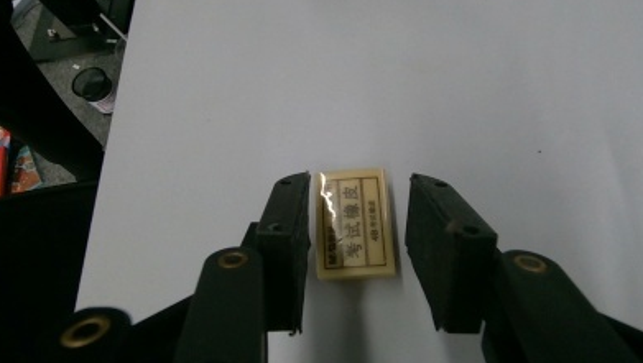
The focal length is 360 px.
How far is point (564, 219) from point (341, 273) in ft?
0.242

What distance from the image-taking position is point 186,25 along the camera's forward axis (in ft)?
0.533

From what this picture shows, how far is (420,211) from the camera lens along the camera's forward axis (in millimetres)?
83

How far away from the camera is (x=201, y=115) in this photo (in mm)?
144

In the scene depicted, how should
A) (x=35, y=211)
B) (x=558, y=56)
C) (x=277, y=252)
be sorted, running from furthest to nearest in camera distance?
(x=35, y=211) → (x=558, y=56) → (x=277, y=252)

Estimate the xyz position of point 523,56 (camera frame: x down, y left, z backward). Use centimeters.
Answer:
(-4.8, -7.8, -13.5)

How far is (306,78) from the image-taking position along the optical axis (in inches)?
5.67

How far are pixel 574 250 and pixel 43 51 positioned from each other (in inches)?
57.08

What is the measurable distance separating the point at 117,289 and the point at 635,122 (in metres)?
0.187

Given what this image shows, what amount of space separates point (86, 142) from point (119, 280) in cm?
32.6

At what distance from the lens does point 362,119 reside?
0.134 metres

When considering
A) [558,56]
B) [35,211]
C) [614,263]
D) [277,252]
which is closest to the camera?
[277,252]

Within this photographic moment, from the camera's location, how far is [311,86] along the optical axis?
142 mm

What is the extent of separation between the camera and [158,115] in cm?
14.7

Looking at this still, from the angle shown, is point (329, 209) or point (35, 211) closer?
point (329, 209)

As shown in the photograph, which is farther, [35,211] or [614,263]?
[35,211]

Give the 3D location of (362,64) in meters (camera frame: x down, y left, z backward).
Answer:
(-0.047, -0.017, -0.143)

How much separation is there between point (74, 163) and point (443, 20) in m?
0.412

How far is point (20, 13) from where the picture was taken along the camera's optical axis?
1208 millimetres

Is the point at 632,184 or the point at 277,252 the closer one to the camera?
the point at 277,252

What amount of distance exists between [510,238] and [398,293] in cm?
4.0

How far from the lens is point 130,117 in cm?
14.8

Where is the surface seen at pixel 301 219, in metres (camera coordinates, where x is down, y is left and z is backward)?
(0.009, 0.005, -0.085)
